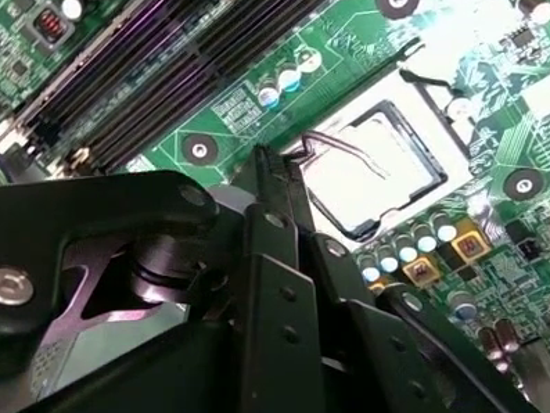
depth margin point (423, 252) over point (53, 106) - 0.027 m.
point (87, 39) distance from lens - 0.161 m.
distance point (164, 88) to point (525, 121) - 0.111 m.
point (164, 88) depth value - 0.166 m.
point (277, 161) / point (53, 106) distance - 0.073 m.
